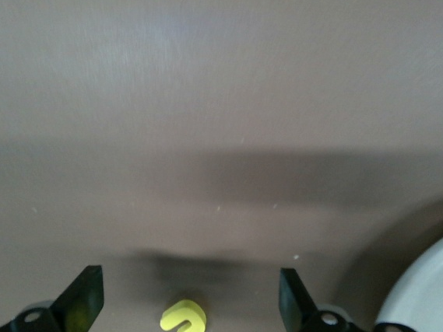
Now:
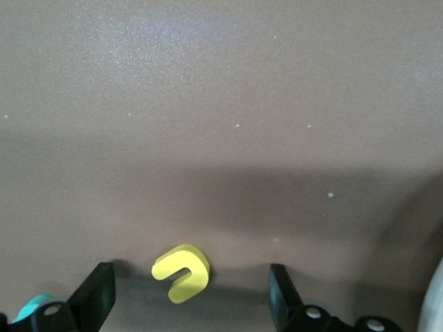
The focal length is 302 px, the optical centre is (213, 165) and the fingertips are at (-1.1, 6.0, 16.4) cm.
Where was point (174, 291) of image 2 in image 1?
out of view
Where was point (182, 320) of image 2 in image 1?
out of view
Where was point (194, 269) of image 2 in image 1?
[194, 322]
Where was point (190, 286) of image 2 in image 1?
out of view
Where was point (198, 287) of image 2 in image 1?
out of view
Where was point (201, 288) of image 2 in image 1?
out of view
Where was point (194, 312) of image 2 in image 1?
out of view
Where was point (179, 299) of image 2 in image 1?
out of view
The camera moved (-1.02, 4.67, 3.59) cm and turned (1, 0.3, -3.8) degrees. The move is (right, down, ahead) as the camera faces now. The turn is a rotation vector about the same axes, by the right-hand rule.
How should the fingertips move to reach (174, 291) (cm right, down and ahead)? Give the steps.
Same point in image 1: out of view, so can't triangulate
Depth by eye ≈ 14.6 cm
Right of the camera = (x - centre x) × depth / focal length = (174 - 213) × 14.6 / 302 = -1.9 cm
Down from the camera = (y - centre y) × depth / focal length = (291 - 165) × 14.6 / 302 = 6.1 cm
Offset = (right, down, depth) - fingertips = (-1.9, 6.1, 14.6) - (-1.1, 6.0, 16.4) = (-0.8, 0.1, -1.8) cm
Between the fingers? yes
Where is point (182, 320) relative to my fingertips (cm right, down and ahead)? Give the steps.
Same point in image 1: out of view, so can't triangulate
Depth by eye ≈ 15.6 cm
Right of the camera = (x - centre x) × depth / focal length = (182 - 213) × 15.6 / 302 = -1.6 cm
Down from the camera = (y - centre y) × depth / focal length = (320 - 165) × 15.6 / 302 = 8.0 cm
Offset = (right, down, depth) - fingertips = (-1.6, 8.0, 15.6) - (-1.1, 6.0, 16.4) = (-0.5, 2.0, -0.8) cm
Between the fingers? no
